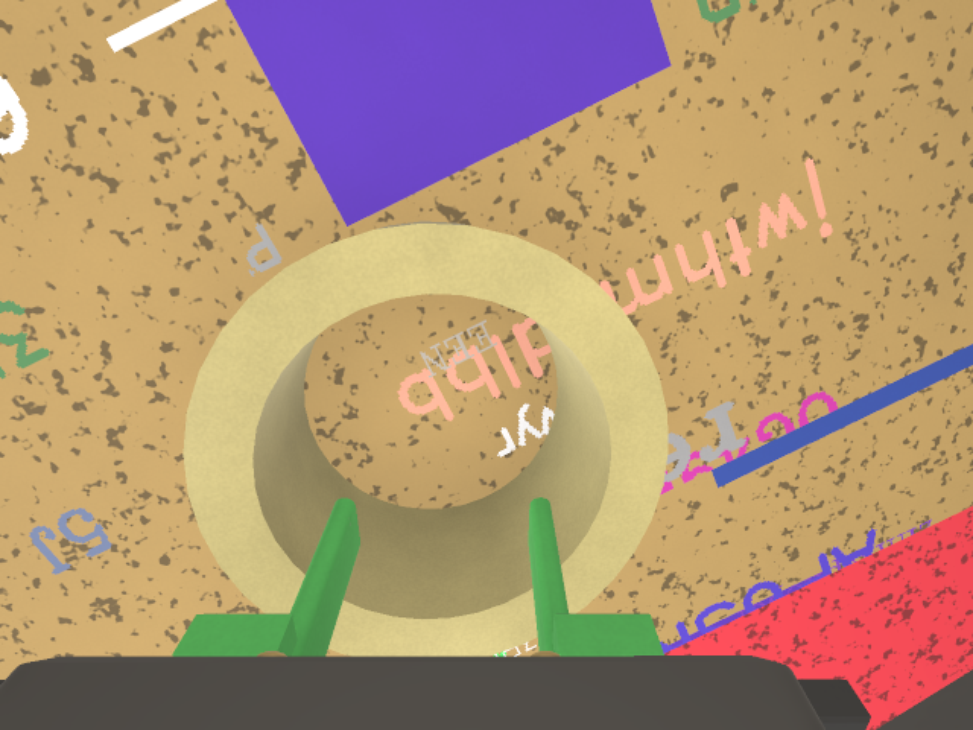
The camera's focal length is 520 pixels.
Compared with the jaws, the roll of tape near (408, 551) is off to the left.
Compared with the jaws, pixel (622, 320) is off to the right.
Pixel (473, 50) is located 12 cm from the end effector's fingertips.
Projected onto the approach axis, the distance from the fingertips to pixel (459, 157) comes to 6 cm.
The end effector points straight at pixel (459, 157) after shifting 0 cm to the right and 7 cm up.
In camera coordinates, the roll of tape near (408, 551) has a depth of 14 cm.
Projected onto the approach axis, the distance from the fingertips to pixel (622, 320) comes to 1 cm.
